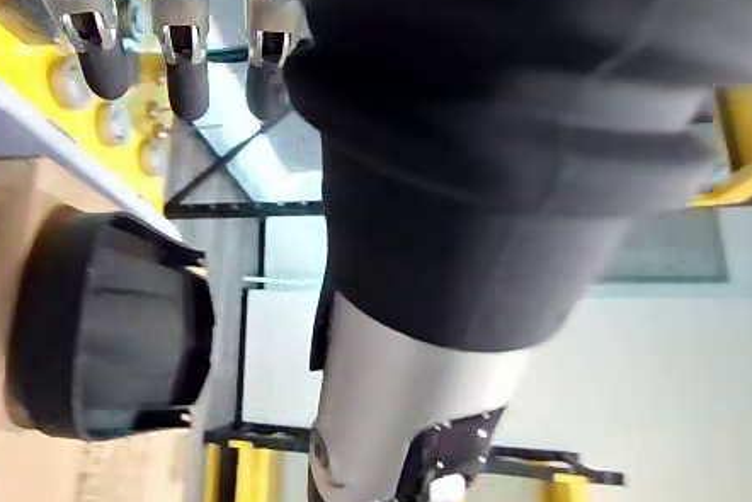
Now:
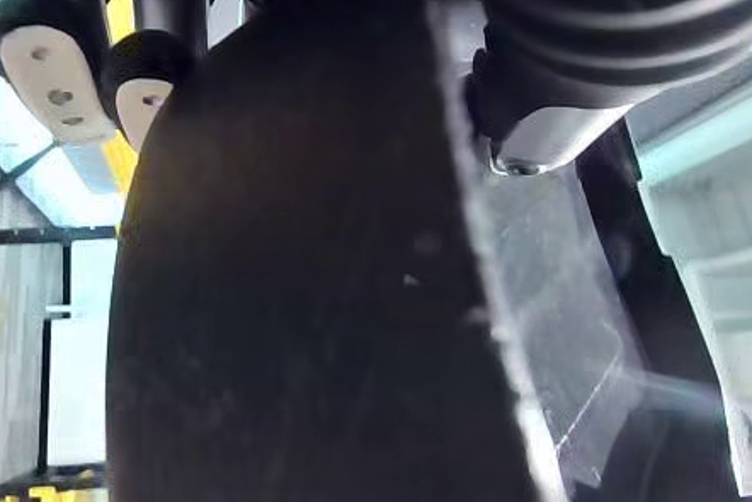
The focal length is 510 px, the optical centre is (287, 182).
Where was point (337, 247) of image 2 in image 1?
moved
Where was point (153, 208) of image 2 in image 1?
moved
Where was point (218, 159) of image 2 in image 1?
moved
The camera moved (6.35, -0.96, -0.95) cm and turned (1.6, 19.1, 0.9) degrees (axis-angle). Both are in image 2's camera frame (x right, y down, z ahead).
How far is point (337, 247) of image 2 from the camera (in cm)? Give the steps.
In image 1: it moved, so can't triangulate
Depth by eye ≈ 6.4 cm
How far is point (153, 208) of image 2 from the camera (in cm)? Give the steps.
In image 1: it moved, so can't triangulate
Depth by eye ≈ 8.0 cm
